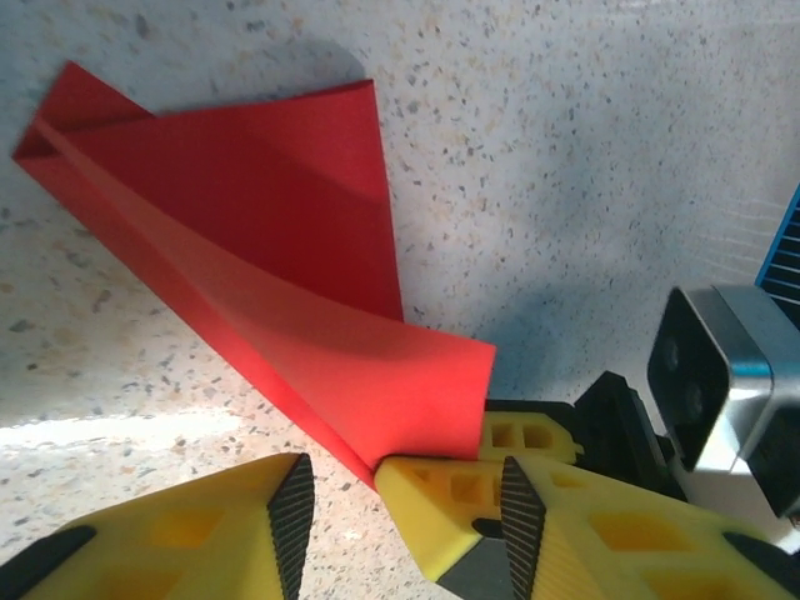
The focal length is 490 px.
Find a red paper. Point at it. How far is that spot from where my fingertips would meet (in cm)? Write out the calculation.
Where the fingertips would meet: at (406, 478), depth: about 9.3 cm
Red paper: at (248, 213), depth: about 10.9 cm
Forward = object depth - fingertip depth = 10.9 - 9.3 = 1.6 cm
Right of the fingertips: about -3.5 cm
Down from the fingertips: about -5.4 cm
Total distance = sqrt(forward^2 + right^2 + down^2) = sqrt(1.6^2 + (-3.5)^2 + (-5.4)^2) = 6.6 cm
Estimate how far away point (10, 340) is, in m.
0.089
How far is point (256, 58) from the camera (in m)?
0.102
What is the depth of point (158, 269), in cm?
10.0
